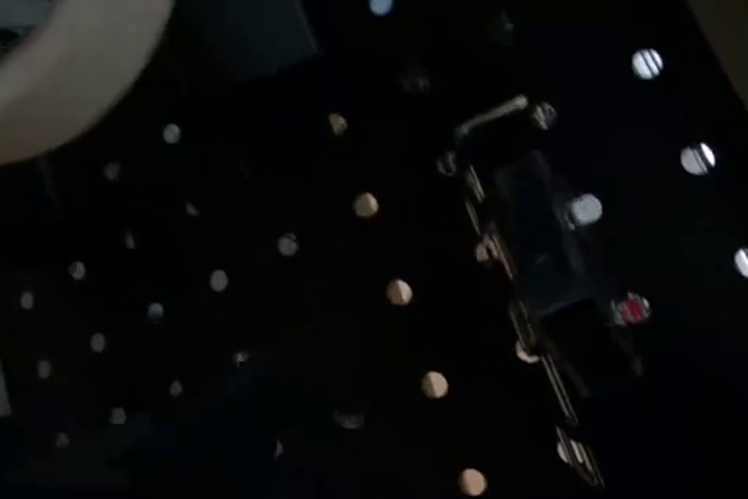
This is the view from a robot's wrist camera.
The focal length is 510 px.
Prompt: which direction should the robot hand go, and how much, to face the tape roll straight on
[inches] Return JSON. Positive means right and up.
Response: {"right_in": -4.0, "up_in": 2.0}

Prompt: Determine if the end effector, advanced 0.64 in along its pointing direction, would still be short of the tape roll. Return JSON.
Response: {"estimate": true}

